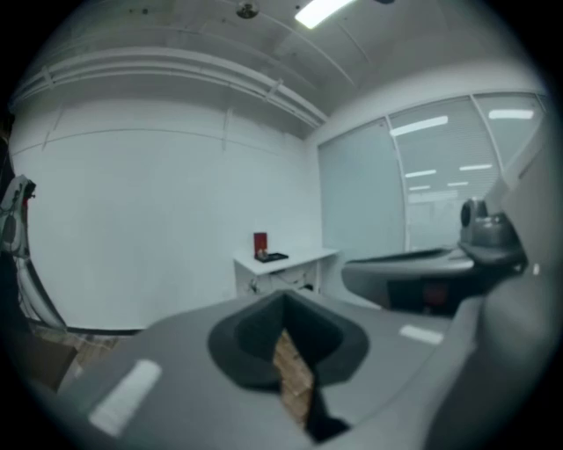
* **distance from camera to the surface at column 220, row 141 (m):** 1.32
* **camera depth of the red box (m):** 1.44
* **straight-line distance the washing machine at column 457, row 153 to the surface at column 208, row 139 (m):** Not in frame
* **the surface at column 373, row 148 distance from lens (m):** 1.28
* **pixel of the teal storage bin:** Not visible
